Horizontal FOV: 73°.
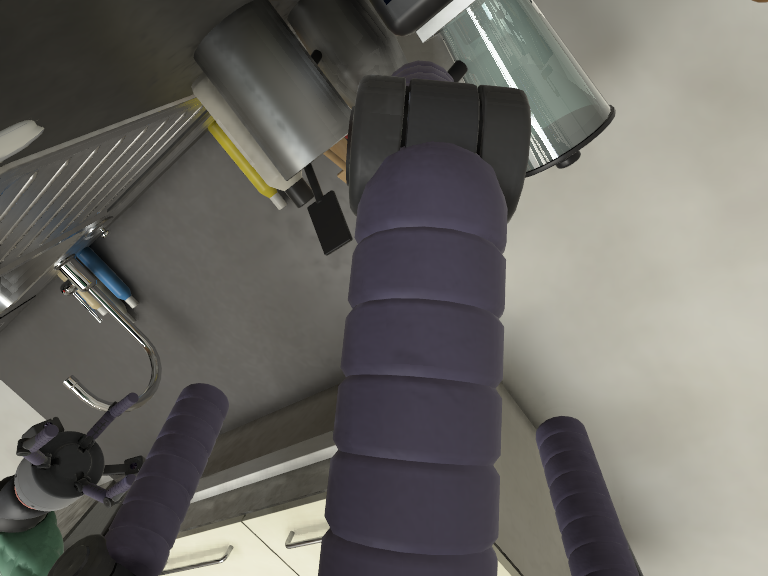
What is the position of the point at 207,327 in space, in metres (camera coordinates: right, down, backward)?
(-0.444, 0.099, -1.297)

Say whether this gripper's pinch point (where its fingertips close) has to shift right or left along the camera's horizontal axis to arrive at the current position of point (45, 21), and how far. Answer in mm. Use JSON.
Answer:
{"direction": "left", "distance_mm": 205}

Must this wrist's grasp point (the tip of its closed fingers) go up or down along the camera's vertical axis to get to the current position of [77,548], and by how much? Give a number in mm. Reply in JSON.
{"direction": "down", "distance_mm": 42}

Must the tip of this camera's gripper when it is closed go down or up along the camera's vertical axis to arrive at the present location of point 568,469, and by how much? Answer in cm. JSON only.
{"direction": "down", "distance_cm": 3.4}

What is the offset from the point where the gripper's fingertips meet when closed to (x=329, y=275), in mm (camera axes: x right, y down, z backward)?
(-118, -38, -971)

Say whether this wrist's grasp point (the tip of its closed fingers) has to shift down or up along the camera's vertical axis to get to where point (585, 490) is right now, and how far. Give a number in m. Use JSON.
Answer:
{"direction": "down", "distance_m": 0.037}

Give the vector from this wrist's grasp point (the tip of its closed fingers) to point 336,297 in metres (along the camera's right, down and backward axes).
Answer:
(-0.106, 0.009, -0.997)

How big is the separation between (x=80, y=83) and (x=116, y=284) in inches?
37.64

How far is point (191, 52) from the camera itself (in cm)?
53.7

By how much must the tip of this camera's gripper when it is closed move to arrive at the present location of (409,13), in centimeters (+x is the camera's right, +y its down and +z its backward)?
(2.4, -29.6, -40.4)

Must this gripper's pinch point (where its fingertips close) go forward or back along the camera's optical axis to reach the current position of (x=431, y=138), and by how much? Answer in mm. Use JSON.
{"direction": "back", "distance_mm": 85}

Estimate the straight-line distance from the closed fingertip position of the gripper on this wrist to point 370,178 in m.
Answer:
0.087

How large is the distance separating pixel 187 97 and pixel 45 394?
1.453 metres

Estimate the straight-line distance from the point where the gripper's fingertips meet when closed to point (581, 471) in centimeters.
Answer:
5.8

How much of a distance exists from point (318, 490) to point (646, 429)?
689mm

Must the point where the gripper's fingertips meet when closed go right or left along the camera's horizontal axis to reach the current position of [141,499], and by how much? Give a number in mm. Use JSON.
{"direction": "left", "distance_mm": 55}

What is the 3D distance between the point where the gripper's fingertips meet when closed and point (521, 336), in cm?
96.5

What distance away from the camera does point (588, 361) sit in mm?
1036

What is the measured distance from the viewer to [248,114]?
0.556 m

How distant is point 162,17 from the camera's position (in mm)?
415
